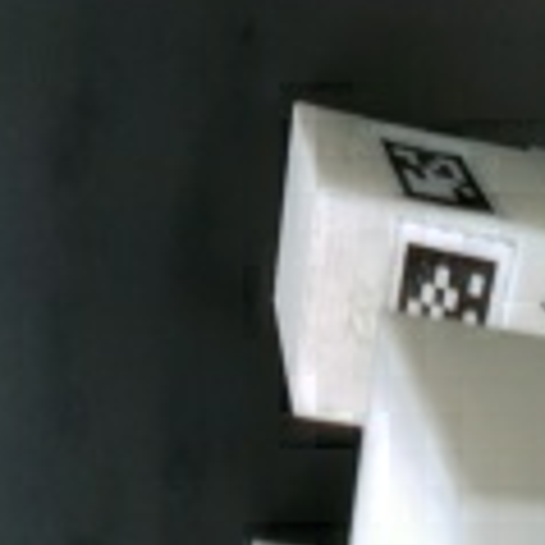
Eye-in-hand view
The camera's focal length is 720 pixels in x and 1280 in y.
How far is it from the surface at 139,258 over to the surface at 327,158, in centimetres?
Answer: 5.2 centimeters
I need to know if the surface at 299,313 is closer than 20 centimeters to the camera. Write 1 for yes and 0 for no.
Answer: 1
If I drew a straight line from the surface at 34,158 to the surface at 318,405, how long would it be, in centimetres?
Answer: 7.5 centimeters
For this image, determine the depth of the surface at 515,254. Give it in centimetres.
Answer: 15.4 centimeters
What's the camera depth reading for the surface at 327,158, in centimetres?
Answer: 15.3 centimeters
Give the depth of the surface at 34,158 relative to the camera. Give it in centimetres.
Answer: 16.9 centimeters
Distance of the surface at 318,405 from the lens, in centimetres?
Answer: 15.1 centimeters
